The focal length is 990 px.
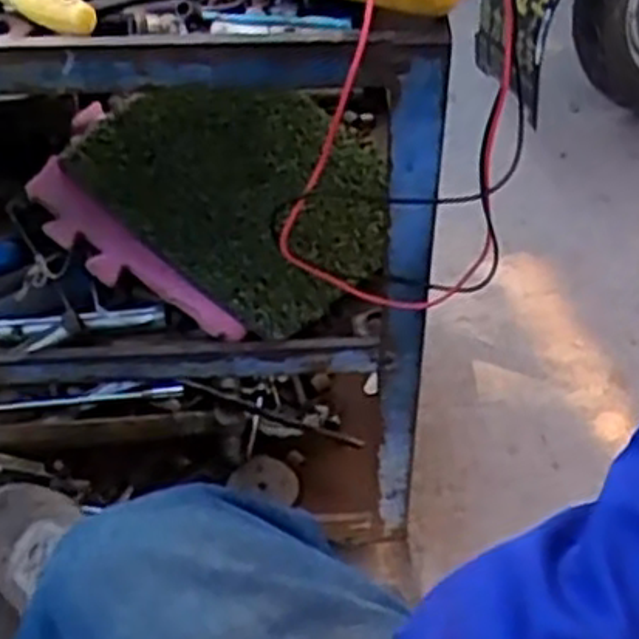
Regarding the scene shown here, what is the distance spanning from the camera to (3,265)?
0.909 meters

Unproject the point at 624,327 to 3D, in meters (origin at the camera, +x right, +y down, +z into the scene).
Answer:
(0.413, 0.011, 1.312)

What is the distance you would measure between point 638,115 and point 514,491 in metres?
0.729

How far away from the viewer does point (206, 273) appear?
84.8 centimetres

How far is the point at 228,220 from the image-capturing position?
2.871 ft

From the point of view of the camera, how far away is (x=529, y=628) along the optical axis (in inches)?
13.87

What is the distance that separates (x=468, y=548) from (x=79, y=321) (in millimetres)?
542

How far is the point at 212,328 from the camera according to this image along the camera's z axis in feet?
2.791

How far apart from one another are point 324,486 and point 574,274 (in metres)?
0.522

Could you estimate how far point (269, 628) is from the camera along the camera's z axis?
1.424 ft

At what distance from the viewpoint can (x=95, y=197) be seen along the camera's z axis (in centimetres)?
89.8

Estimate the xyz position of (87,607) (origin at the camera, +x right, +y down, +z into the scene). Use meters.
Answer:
(-0.103, 0.128, 0.451)

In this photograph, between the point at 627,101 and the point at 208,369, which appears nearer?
the point at 208,369

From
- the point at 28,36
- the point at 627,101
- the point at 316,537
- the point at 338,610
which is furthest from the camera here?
the point at 627,101

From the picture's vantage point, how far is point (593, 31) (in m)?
1.400

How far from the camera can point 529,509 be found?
1164mm

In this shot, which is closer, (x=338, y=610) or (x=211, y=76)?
(x=338, y=610)

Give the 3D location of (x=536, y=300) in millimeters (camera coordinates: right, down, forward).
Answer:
(298, -25, 1340)

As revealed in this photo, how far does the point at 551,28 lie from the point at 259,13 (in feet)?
2.712

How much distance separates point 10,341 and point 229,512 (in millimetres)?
427

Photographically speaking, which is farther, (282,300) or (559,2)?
(559,2)

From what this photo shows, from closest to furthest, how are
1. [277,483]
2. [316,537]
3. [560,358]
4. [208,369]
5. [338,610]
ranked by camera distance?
[338,610] → [316,537] → [208,369] → [277,483] → [560,358]

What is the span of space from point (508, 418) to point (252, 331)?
1.681 feet
